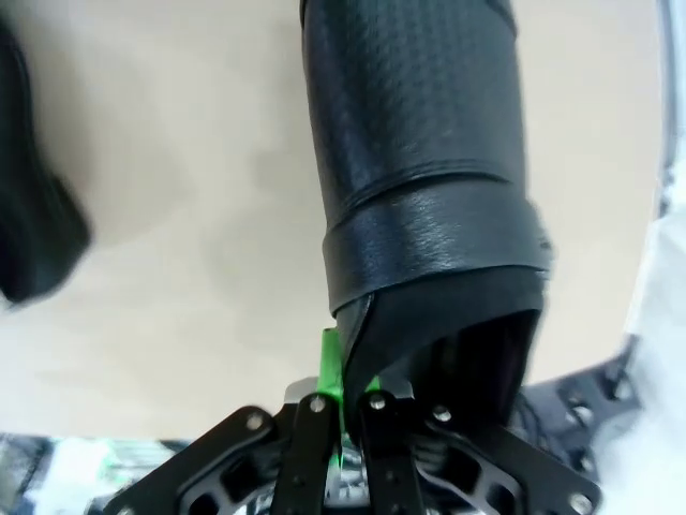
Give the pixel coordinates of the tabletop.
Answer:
(193, 162)

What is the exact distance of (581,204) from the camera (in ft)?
0.919

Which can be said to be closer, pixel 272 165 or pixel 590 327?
pixel 272 165

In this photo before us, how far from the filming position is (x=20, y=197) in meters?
0.197

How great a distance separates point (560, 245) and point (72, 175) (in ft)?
1.357

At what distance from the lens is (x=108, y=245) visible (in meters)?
0.290

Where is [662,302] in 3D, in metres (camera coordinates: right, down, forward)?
(1.340, 0.146, 1.227)

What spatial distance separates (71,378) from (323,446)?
0.459m

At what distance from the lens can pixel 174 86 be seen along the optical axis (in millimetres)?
226

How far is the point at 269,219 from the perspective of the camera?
28.4 centimetres

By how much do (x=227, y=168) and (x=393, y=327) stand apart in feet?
0.680

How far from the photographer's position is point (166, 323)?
33.8 cm

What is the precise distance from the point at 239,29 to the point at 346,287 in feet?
0.650

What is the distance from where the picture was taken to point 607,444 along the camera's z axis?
5.296 feet

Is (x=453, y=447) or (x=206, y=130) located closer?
(x=453, y=447)

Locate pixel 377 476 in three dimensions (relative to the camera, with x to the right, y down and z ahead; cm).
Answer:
(0.8, 4.7, 7.8)

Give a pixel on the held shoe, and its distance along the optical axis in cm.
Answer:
[429, 162], 9.9 cm

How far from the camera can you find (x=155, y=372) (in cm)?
37.7

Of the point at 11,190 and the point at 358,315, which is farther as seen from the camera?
the point at 11,190
